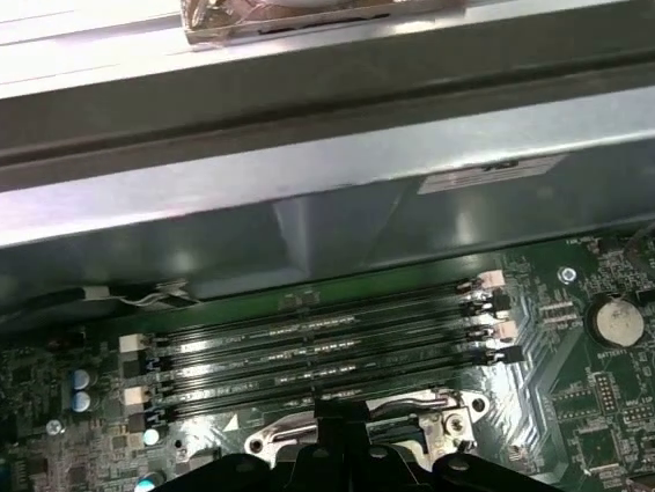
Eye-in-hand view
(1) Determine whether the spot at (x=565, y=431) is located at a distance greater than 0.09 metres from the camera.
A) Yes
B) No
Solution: A)
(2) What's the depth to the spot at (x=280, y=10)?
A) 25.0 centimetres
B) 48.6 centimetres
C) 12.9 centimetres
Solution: A)
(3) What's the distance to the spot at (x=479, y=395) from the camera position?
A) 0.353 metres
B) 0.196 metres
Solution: B)
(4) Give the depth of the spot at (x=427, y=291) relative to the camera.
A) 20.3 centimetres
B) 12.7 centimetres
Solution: A)
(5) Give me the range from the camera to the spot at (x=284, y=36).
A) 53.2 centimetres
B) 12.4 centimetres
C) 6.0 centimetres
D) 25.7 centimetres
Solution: D)
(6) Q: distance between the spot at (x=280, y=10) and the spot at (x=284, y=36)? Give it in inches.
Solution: 0.5 inches
